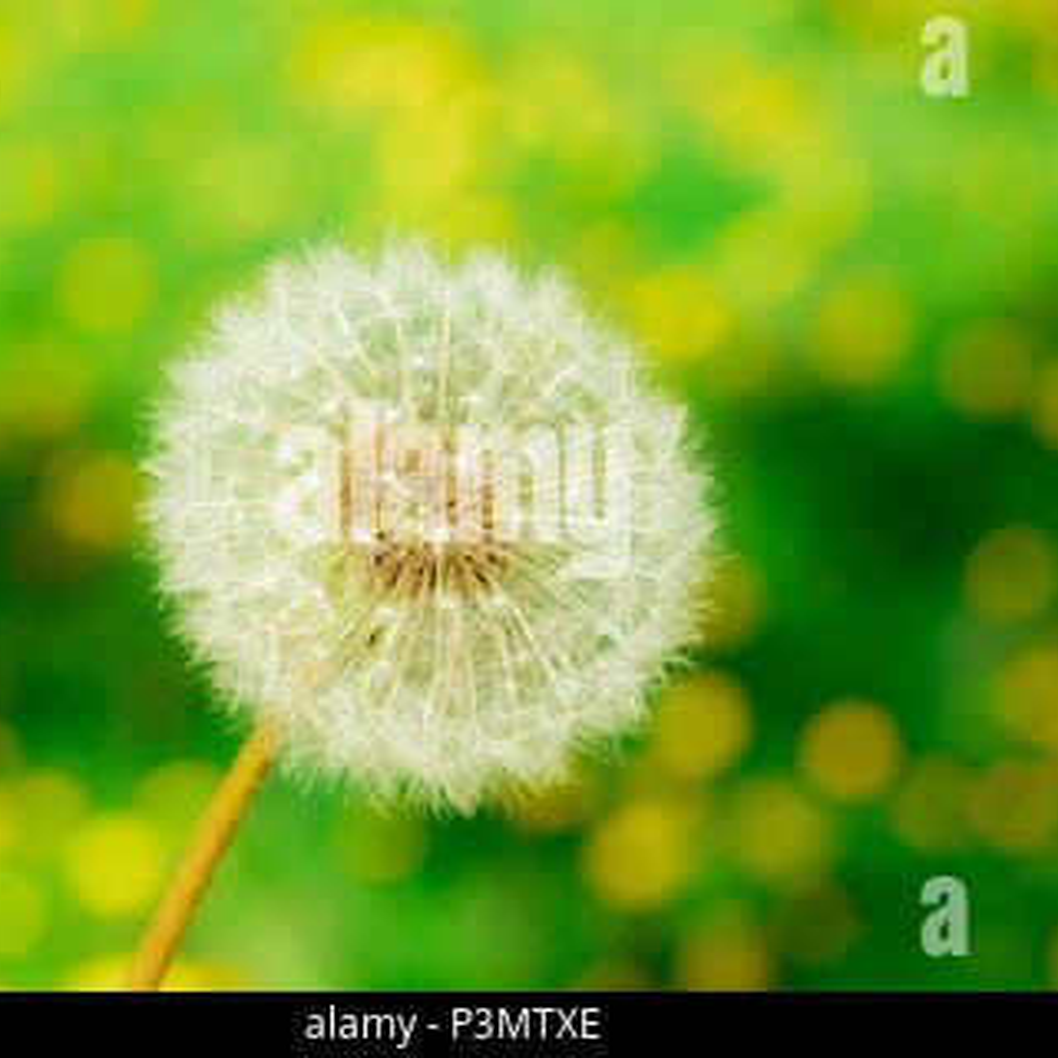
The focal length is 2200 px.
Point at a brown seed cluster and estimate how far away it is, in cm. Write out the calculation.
Position in the image: (421, 517)
Edge pixels: (345, 454), (490, 583)
Span in pixels = √((490 - 345)² + (583 - 454)²) = 194 px
Real span ≈ 1.5 cm
Depth = focal length · real span / span in pixels = 2200 · 1.5 / 194 = 17.0 cm
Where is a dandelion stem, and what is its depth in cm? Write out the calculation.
Position in the image: (200, 864)
Edge pixels: (137, 990), (266, 725)
Span in pixels = √((266 - 137)² + (990 - 725)²) = 295 px
Real span ≈ 2.2 cm
Depth = focal length · real span / span in pixels = 2200 · 2.2 / 295 = 16.4 cm
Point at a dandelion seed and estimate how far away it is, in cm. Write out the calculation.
Position in the image: (428, 527)
Edge pixels: (295, 262), (547, 785)
Span in pixels = √((547 - 295)² + (785 - 262)²) = 581 px
Real span ≈ 4.6 cm
Depth = focal length · real span / span in pixels = 2200 · 4.6 / 581 = 17.4 cm
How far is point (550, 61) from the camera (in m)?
0.238
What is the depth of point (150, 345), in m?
0.235
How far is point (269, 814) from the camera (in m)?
0.232
